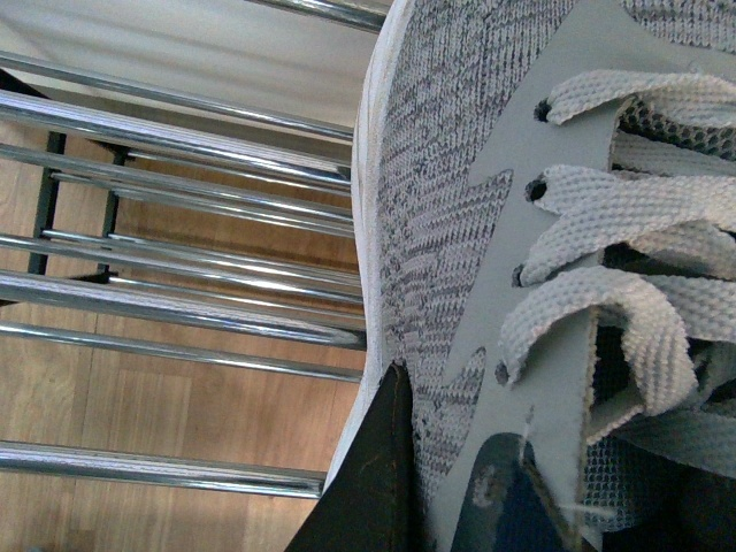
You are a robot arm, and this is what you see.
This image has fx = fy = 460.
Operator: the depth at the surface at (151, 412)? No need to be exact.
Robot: 0.63 m.
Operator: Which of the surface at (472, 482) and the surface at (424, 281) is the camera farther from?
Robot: The surface at (424, 281).
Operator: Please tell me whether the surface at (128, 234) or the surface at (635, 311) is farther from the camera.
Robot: The surface at (128, 234).
